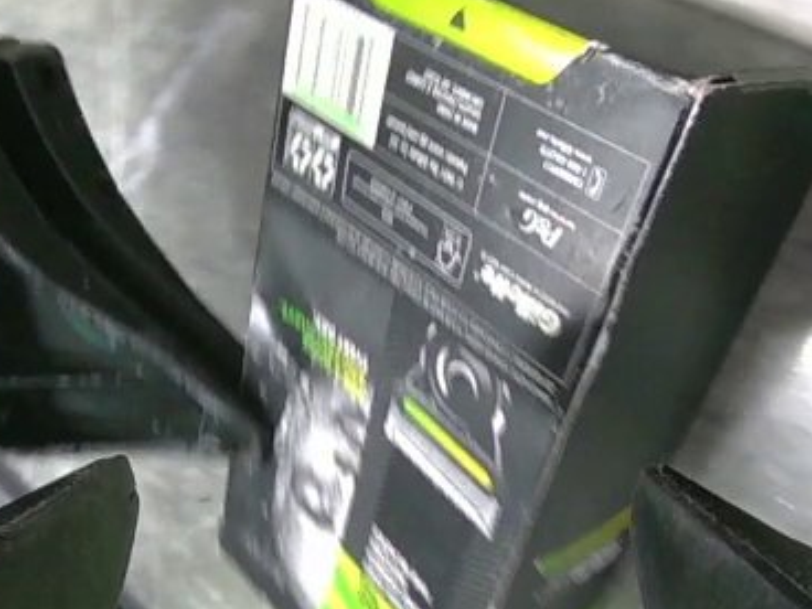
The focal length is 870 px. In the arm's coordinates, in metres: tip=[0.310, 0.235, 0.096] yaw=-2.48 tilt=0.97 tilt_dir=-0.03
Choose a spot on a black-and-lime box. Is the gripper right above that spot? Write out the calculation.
Black-and-lime box: pixel (535, 197)
Going straight down, the gripper lands at: (492, 439)
Error right in the image ≈ 0.009 m
Error up in the image ≈ 0.047 m
Image right, in the arm's axes = (cos(yaw), sin(yaw)) = (cos(-2.48), sin(-2.48)) = (-0.789, -0.614)
Image up, in the arm's axes = (-sin(yaw), cos(yaw)) = (0.614, -0.789)
Move = error right · image right + error up · image up = 0.009 · (-0.789, -0.614) + 0.047 · (0.614, -0.789) = (0.022, -0.043) m
Target = tip + move = (0.310, 0.235) + (0.022, -0.043) = (0.332, 0.192) m
Distance to move = √(0.022² + (-0.043)²) = 0.048 m
Lined up (within 0.02 m)? 0.048 ≥ 0.02, so no
